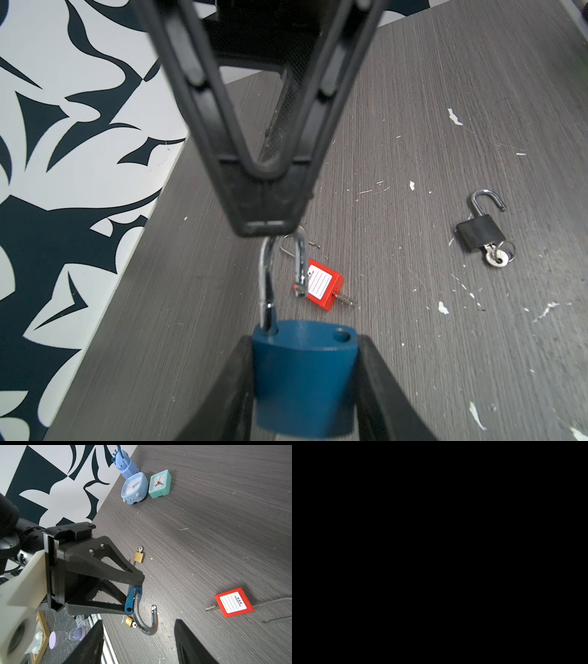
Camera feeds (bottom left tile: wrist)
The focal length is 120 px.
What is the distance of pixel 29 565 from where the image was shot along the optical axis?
10.5 cm

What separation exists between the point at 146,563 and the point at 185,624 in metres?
0.285

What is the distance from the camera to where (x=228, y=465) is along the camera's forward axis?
308 mm

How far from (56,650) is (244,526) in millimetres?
762

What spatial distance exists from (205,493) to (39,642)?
0.856 metres

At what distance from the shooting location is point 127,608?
143mm

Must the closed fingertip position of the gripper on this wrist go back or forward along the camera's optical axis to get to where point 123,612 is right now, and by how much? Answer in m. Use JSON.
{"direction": "forward", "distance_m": 0.052}

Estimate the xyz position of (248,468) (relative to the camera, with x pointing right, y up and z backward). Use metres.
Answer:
(0.224, 0.177, -0.284)

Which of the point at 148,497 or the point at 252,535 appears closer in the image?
the point at 252,535

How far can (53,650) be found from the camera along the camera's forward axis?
50.8 centimetres

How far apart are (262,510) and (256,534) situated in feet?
0.159

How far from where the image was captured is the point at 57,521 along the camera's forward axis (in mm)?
581

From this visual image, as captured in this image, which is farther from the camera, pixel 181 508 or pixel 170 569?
pixel 181 508

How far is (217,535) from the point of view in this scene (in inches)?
11.13

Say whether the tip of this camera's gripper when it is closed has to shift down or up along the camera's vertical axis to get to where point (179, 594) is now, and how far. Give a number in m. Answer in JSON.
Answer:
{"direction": "down", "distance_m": 0.038}

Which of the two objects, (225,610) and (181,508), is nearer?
(225,610)

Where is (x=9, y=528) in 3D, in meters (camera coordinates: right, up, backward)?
(-0.153, 0.027, -0.130)

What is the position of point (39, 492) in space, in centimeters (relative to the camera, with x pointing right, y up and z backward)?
(-43.7, 23.9, -48.5)

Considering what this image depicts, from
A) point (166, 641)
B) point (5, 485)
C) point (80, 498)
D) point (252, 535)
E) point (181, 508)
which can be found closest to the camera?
point (252, 535)

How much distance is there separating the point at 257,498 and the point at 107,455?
1.938 feet

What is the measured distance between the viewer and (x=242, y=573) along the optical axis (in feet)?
0.799

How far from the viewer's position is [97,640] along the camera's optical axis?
7.1 centimetres

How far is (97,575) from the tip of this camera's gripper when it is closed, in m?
0.061

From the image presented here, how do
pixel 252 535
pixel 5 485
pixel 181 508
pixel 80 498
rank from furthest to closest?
pixel 80 498 → pixel 5 485 → pixel 181 508 → pixel 252 535

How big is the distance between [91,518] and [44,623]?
557 millimetres

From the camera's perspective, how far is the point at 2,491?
421mm

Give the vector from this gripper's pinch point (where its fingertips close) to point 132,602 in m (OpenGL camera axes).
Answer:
(-0.010, 0.001, -0.043)
